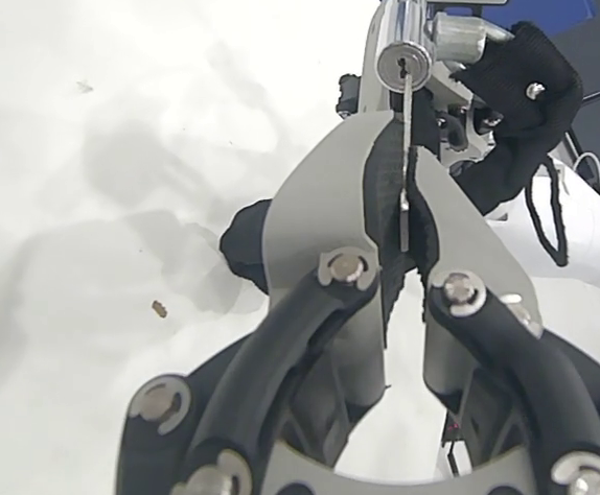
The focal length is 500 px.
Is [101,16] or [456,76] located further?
[101,16]

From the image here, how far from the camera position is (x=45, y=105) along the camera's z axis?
0.938ft

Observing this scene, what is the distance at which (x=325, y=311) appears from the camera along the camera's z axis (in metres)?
0.089

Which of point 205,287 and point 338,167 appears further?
point 205,287

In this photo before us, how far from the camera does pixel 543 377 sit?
0.073 meters

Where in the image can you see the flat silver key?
(408, 107)

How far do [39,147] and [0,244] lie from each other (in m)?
0.054

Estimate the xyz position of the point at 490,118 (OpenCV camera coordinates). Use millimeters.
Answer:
(94, -63, 234)

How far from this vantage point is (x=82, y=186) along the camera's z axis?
11.52 inches

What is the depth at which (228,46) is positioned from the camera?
40.1cm

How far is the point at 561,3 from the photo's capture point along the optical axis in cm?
111.8

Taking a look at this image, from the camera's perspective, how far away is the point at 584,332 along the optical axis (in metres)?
3.180

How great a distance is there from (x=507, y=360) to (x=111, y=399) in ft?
0.803

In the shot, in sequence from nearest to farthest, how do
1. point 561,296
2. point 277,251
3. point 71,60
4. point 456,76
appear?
point 277,251 < point 456,76 < point 71,60 < point 561,296

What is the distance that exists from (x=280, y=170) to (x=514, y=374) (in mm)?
351

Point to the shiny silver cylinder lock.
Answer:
[401, 34]

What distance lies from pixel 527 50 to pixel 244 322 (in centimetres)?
24.2

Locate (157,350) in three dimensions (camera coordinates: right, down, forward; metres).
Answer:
(-0.076, 0.054, 0.304)

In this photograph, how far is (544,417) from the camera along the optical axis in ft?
0.225
